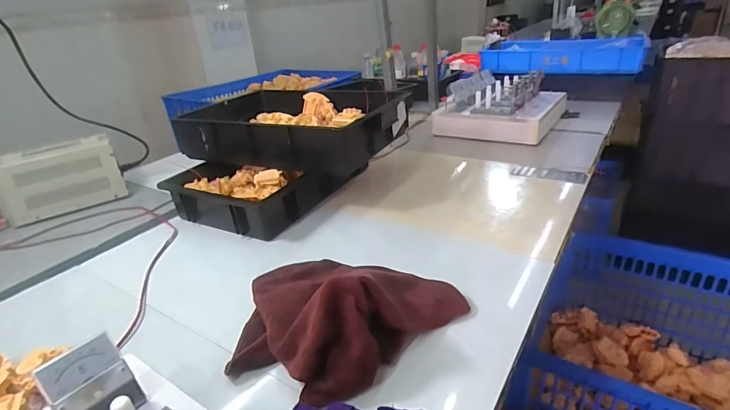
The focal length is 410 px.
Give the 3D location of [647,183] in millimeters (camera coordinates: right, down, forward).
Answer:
(1073, -80, 1566)

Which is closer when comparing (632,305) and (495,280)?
(495,280)

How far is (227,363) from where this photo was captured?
20.05 inches

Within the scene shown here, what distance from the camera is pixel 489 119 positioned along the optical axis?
117.6cm

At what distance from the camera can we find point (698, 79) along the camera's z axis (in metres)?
1.371

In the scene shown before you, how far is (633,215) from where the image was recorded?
1.630 metres

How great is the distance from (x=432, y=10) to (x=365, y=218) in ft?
2.969

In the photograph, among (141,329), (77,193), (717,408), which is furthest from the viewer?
(717,408)

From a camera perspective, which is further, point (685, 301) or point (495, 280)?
point (685, 301)

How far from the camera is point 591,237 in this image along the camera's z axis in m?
1.363

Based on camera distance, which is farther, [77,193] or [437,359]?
[77,193]

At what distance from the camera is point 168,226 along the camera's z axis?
0.864 metres

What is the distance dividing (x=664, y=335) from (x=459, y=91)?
100.3 cm

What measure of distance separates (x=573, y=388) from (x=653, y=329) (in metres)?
0.540

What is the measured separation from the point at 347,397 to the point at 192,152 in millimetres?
716

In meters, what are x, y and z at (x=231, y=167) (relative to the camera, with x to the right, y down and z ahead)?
(-0.318, -0.089, 0.979)

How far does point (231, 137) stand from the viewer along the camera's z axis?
878 millimetres

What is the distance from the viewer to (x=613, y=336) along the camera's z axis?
1.323 meters

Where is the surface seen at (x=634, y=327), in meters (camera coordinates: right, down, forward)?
(0.860, 0.389, 1.313)

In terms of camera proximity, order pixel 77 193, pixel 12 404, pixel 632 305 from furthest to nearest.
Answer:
pixel 632 305 → pixel 77 193 → pixel 12 404

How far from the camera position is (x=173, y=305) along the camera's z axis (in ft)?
2.116

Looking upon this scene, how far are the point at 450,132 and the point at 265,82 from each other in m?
1.208

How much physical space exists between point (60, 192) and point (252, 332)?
66.8 cm
